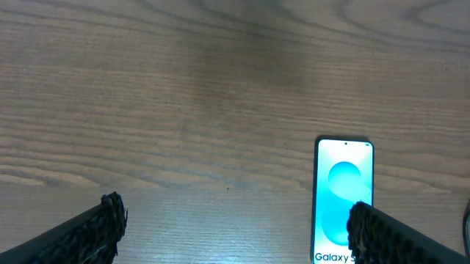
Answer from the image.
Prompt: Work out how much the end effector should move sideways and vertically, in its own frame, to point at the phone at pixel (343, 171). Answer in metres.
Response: 0.134 to the right, 0.102 down

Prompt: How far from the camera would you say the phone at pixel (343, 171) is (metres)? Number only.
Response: 0.297

